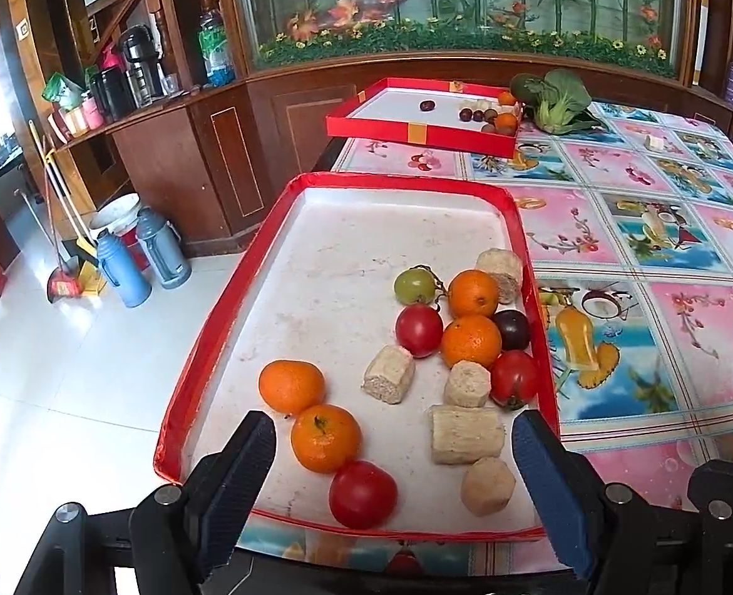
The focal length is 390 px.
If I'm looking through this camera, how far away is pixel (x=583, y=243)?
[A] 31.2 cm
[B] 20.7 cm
[A] 31.2 cm
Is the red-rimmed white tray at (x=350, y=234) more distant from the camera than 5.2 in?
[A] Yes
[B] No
[A] Yes
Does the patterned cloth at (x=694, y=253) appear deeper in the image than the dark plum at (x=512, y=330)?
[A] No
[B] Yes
[B] Yes
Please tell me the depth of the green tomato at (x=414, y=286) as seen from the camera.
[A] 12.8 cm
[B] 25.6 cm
[B] 25.6 cm
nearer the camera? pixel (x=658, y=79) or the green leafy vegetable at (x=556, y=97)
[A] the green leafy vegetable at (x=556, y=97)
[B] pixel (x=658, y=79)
[A] the green leafy vegetable at (x=556, y=97)
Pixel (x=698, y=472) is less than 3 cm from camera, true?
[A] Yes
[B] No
[B] No
